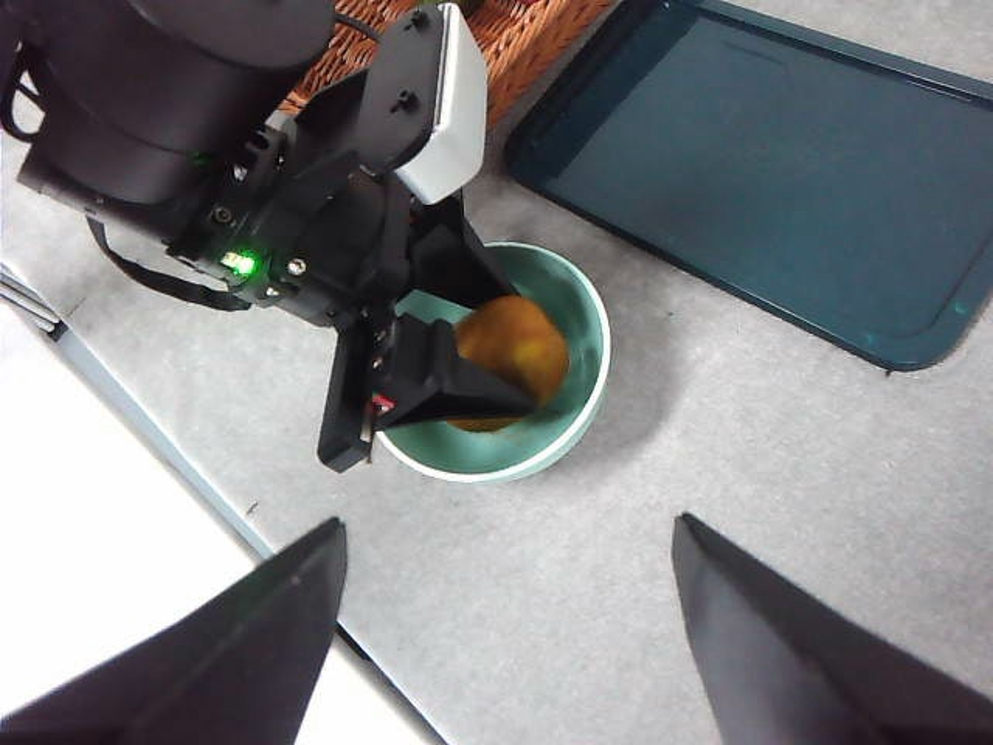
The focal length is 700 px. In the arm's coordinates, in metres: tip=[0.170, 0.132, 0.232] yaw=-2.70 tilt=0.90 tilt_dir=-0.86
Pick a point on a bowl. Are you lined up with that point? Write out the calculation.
Bowl: pixel (585, 332)
Where the gripper would land if lowered straight down: (656, 659)
Error right in the picture: about -0.018 m
Error up in the picture: about 0.145 m
Picture right, in the arm's axes = (cos(yaw), sin(yaw)) = (cos(-2.70), sin(-2.70)) = (-0.904, -0.427)
Picture up, in the arm's axes = (-sin(yaw), cos(yaw)) = (0.427, -0.904)
Move = error right * picture right + error up * picture up = -0.018 * (-0.904, -0.427) + 0.145 * (0.427, -0.904) = (0.078, -0.123) m
Target = tip + move = (0.170, 0.132) + (0.078, -0.123) = (0.248, 0.009) m
Length of the move = sqrt(0.078^2 + (-0.123)^2) = 0.146 m
Lined up (within 0.02 m)? 0.146 >= 0.02, so no
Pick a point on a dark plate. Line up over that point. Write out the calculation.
Dark plate: pixel (761, 173)
Where the gripper would land if lowered straight down: (656, 659)
Error right in the picture: about 0.078 m
Error up in the picture: about 0.241 m
Picture right, in the arm's axes = (cos(yaw), sin(yaw)) = (cos(-2.70), sin(-2.70)) = (-0.904, -0.427)
Picture up, in the arm's axes = (-sin(yaw), cos(yaw)) = (0.427, -0.904)
Move = error right * picture right + error up * picture up = 0.078 * (-0.904, -0.427) + 0.241 * (0.427, -0.904) = (0.032, -0.251) m
Target = tip + move = (0.170, 0.132) + (0.032, -0.251) = (0.202, -0.119) m
Length of the move = sqrt(0.032^2 + (-0.251)^2) = 0.253 m
Lined up to begin with (within 0.02 m)? 0.253 >= 0.02, so no
